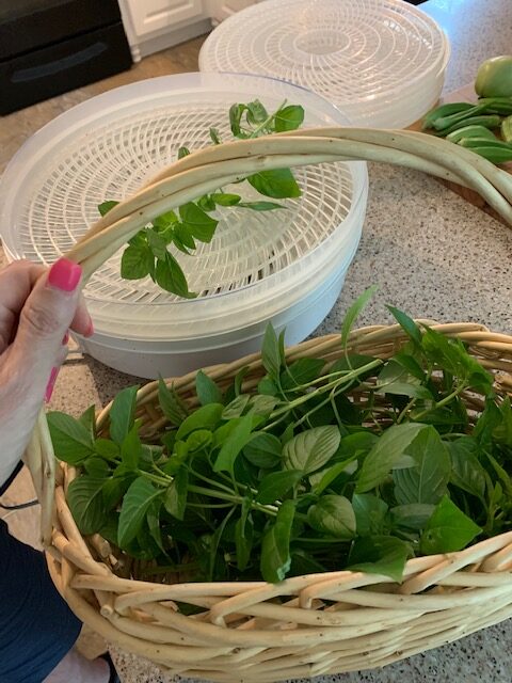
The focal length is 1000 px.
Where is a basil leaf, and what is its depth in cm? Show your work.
Location: (277, 544)
Edges: (270, 582), (287, 501)
Span in pixels = sqrt((287 - 270)**2 + (582 - 501)**2) = 83 px
Real span ~ 5.5 cm
Distance = focal length * real span / span in pixels = 1000 * 5.5 / 83 = 66.3 cm
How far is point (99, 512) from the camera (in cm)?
74.9
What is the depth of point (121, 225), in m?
0.667
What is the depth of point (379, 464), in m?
0.692
